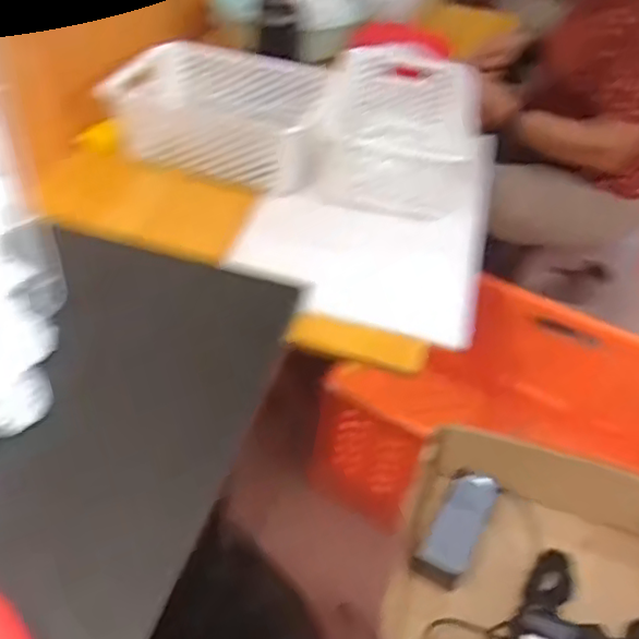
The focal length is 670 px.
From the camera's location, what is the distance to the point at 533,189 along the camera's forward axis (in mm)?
1360

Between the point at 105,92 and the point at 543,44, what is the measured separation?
79.9 centimetres

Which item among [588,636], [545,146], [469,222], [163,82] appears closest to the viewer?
[588,636]

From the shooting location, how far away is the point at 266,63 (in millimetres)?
1081

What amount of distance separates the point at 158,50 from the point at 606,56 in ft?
2.396

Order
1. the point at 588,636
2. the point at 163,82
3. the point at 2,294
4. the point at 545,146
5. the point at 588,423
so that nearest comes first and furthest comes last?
the point at 2,294 < the point at 588,636 < the point at 163,82 < the point at 545,146 < the point at 588,423

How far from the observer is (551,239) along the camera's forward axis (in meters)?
1.413

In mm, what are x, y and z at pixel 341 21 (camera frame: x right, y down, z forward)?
(43, -572, 1279)

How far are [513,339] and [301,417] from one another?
0.565 meters

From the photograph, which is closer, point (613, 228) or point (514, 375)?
point (613, 228)

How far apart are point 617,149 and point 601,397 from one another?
49.9 cm

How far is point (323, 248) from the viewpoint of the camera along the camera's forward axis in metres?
0.923

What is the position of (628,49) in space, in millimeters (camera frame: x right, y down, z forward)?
(485, -424, 1047)

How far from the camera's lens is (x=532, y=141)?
1280 millimetres

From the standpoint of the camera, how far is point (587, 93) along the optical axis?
107.4 cm

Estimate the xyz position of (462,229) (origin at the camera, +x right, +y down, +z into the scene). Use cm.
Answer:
(18.3, -11.5, 84.9)

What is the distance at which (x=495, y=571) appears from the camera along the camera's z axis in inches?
31.01

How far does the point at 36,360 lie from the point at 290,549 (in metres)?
0.797

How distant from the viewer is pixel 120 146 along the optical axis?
1021 mm

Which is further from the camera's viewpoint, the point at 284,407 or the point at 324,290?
the point at 284,407

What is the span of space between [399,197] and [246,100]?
290 mm

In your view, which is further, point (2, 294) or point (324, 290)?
point (324, 290)

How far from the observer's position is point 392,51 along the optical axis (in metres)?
1.094
